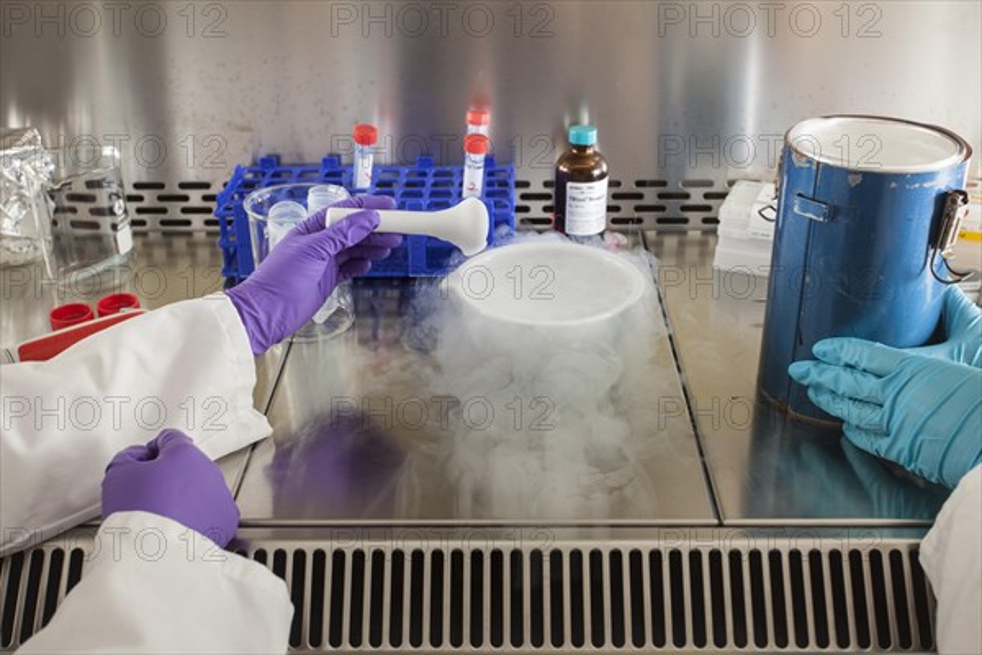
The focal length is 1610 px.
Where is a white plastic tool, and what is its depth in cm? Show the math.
Pixel: (434, 223)
Edges: (328, 215), (486, 228)
Span in the image = √((486 − 328)² + (228 − 215)²) = 159 px
Actual span ≈ 13.1 cm
Distance from the camera = focal length × actual span ÷ span in the image = 1610 × 13.1 ÷ 159 = 132.6 cm
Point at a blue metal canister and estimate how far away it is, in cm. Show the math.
Pixel: (856, 241)
Edges: (788, 411), (902, 123)
Span in the image = √((902 − 788)² + (411 − 123)²) = 310 px
Actual span ≈ 22.4 cm
Distance from the camera = focal length × actual span ÷ span in the image = 1610 × 22.4 ÷ 310 = 116.3 cm
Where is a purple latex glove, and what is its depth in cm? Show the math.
Pixel: (310, 271)
Edges: (244, 325), (393, 200)
Span in the image = √((393 − 244)² + (325 − 200)²) = 194 px
Actual span ≈ 15.4 cm
Distance from the camera = focal length × actual span ÷ span in the image = 1610 × 15.4 ÷ 194 = 127.8 cm
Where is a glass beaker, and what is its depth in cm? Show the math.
Pixel: (279, 225)
Edges: (275, 185), (336, 334)
Span in the image = √((336 − 275)² + (334 − 185)²) = 161 px
Actual span ≈ 13.9 cm
Distance from the camera = focal length × actual span ÷ span in the image = 1610 × 13.9 ÷ 161 = 139.0 cm
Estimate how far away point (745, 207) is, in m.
1.42
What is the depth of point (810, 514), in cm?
113.4
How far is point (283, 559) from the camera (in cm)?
111.3
